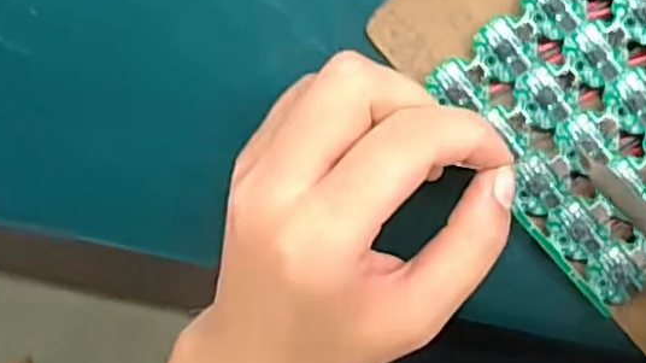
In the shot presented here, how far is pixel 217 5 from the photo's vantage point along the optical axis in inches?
10.47

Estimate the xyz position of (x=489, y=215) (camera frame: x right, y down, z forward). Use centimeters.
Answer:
(5.1, 1.1, 22.0)

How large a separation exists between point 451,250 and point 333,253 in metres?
0.040

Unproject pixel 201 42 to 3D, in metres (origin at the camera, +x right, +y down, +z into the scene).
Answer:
(-0.041, -0.049, 0.270)

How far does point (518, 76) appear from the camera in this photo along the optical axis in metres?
0.241

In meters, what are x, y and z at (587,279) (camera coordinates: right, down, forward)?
(0.094, 0.035, 0.252)

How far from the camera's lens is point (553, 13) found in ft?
0.765

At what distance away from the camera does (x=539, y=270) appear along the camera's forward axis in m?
0.275

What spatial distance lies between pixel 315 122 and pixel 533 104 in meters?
0.082

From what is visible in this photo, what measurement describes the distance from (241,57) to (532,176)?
110 millimetres

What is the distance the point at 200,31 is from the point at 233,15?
0.013m

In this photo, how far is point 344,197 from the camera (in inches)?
7.93

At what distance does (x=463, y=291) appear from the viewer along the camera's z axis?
223 millimetres

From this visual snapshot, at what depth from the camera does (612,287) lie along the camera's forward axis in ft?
0.823

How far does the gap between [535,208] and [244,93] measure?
0.110 metres

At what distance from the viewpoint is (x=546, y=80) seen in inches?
9.41

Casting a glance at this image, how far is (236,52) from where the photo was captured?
0.267 metres
